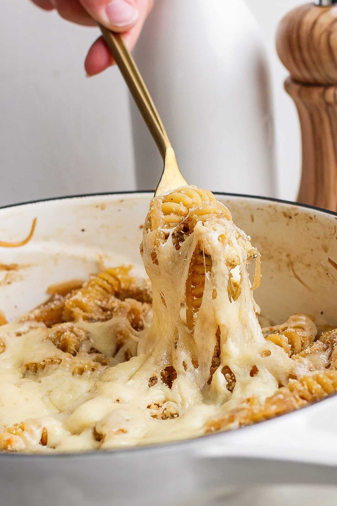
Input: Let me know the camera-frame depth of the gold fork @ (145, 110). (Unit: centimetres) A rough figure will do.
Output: 55
